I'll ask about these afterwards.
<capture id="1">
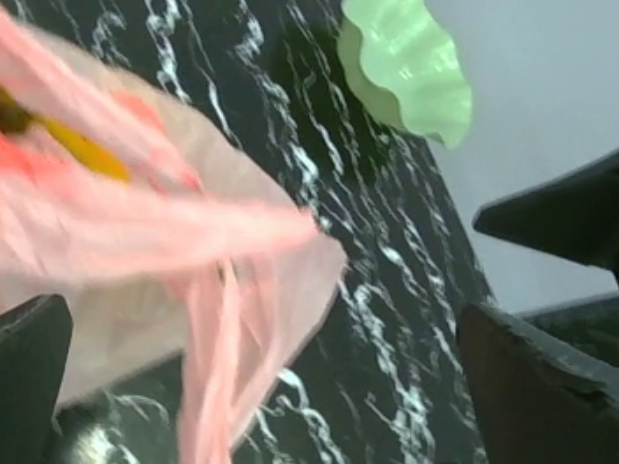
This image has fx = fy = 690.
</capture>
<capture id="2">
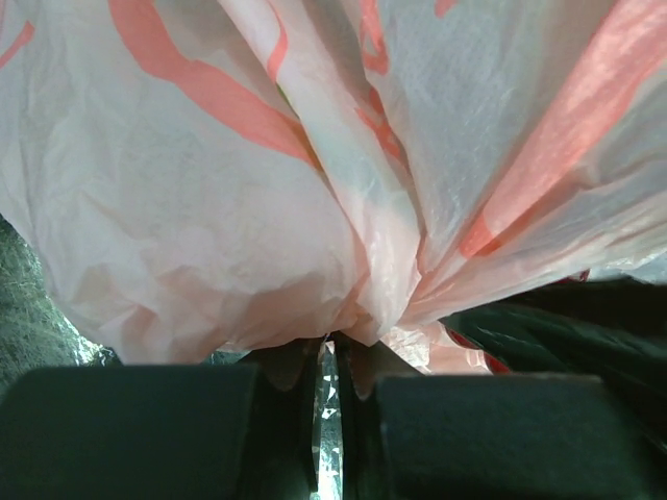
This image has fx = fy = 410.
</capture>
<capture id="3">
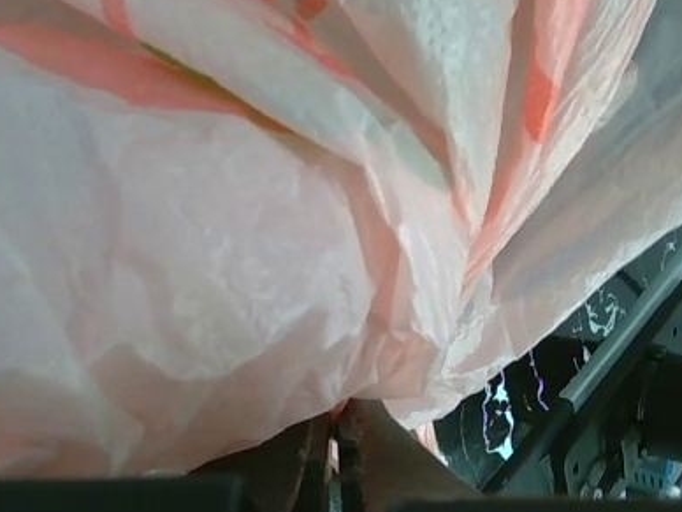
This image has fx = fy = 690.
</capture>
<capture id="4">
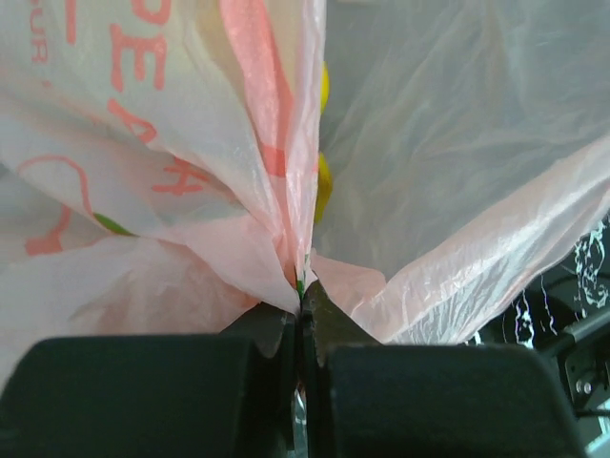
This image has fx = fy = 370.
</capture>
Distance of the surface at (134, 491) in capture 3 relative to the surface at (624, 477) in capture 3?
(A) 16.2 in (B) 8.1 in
A
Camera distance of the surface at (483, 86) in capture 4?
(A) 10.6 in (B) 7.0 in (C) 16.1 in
A
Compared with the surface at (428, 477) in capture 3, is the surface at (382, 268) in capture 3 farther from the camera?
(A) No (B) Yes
B
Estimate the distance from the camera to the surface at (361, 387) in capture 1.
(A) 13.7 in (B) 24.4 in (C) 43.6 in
B
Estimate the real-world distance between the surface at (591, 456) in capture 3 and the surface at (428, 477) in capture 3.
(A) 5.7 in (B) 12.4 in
B
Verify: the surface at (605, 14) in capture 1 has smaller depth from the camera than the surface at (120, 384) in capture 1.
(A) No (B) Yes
A
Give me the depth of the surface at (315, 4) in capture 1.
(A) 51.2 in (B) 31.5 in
B
